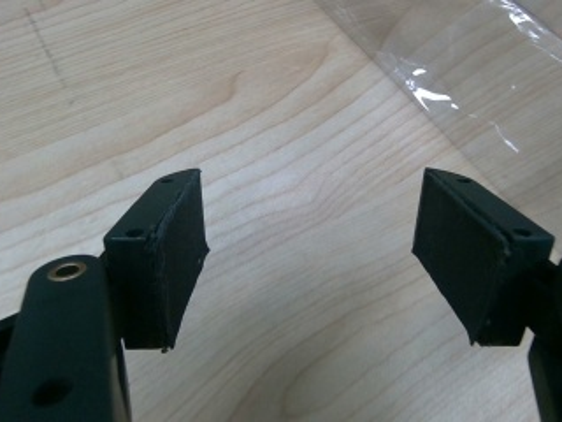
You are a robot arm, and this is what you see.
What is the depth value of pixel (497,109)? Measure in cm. 18.0 cm
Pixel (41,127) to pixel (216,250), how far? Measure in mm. 94 mm
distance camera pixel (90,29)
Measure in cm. 19.1 cm
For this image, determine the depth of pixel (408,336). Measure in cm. 12.7 cm
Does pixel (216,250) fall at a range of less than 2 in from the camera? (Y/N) N
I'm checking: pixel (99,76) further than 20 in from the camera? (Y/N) N
